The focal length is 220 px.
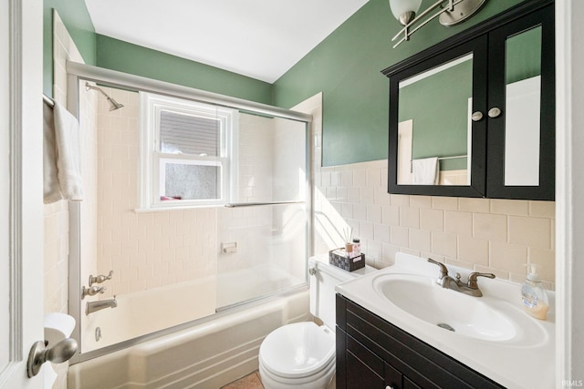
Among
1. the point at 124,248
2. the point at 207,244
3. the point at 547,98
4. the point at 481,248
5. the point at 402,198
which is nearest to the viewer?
the point at 547,98

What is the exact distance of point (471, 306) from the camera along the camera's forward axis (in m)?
0.93

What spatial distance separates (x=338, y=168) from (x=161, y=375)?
1716 millimetres

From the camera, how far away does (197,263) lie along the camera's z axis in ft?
7.58

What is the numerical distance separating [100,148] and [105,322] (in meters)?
1.36

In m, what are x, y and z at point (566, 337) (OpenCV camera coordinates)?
(0.45, 0.23, 0.37)

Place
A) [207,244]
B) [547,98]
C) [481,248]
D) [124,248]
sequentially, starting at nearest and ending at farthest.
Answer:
[547,98]
[481,248]
[124,248]
[207,244]

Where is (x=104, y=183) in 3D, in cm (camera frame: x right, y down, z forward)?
(-157, -9, 188)

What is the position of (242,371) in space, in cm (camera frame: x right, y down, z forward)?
(-34, 122, 155)

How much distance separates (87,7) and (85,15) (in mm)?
71

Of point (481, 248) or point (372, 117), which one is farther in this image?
point (372, 117)

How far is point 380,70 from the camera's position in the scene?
139 centimetres

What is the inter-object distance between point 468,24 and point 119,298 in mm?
2998

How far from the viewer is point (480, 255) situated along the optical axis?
1013 millimetres

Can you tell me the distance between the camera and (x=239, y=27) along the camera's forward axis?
1702mm

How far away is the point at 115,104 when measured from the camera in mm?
1498

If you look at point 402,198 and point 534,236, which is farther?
point 402,198

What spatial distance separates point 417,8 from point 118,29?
211cm

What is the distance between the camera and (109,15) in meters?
1.62

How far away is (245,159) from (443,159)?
4.74 ft

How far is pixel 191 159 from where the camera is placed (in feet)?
7.16

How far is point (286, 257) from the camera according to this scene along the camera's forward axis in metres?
2.02

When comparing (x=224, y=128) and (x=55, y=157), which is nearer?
(x=55, y=157)
